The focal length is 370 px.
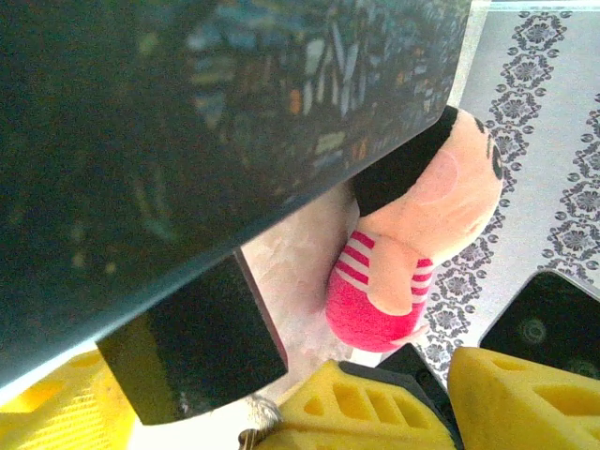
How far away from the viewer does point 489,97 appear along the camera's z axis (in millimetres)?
599

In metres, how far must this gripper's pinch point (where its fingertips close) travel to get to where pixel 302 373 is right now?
0.21

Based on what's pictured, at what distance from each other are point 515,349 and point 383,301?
9.8cm

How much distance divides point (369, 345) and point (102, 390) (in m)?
0.20

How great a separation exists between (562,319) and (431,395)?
0.05 metres

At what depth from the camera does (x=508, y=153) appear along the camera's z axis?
0.58 metres

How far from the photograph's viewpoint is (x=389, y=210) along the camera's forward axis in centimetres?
22.5

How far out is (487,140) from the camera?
207mm

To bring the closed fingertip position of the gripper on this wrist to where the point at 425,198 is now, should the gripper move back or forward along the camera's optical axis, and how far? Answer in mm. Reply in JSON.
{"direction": "forward", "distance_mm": 112}

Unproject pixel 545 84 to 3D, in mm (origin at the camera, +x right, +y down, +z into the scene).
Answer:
(389, -222, 565)

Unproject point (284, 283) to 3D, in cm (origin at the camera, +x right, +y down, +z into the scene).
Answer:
(-0.6, 3.3, 22.0)

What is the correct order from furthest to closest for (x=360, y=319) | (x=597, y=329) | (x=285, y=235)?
1. (x=360, y=319)
2. (x=285, y=235)
3. (x=597, y=329)

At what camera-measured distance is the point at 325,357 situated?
33.0cm

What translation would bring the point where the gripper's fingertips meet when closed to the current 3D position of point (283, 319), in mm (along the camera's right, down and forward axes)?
(-7, 23, 139)

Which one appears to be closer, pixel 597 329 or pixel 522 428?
pixel 522 428

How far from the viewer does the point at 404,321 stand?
23.5cm

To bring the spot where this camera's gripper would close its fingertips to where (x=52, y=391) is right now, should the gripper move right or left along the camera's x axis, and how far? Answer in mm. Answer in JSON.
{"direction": "left", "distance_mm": 48}

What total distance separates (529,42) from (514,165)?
197mm

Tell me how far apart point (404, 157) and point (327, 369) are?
14.5cm

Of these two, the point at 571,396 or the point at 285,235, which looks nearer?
the point at 571,396

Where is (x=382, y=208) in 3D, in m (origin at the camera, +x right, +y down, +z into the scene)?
(0.055, -0.012, 0.229)

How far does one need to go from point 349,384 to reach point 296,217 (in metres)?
0.12

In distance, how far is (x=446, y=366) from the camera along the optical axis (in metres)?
0.60

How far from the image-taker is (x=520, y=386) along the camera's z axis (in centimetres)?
6.9

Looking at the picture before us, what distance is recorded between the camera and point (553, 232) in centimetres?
54.8

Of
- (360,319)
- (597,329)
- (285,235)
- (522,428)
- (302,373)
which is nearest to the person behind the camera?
(522,428)

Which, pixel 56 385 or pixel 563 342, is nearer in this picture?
pixel 56 385
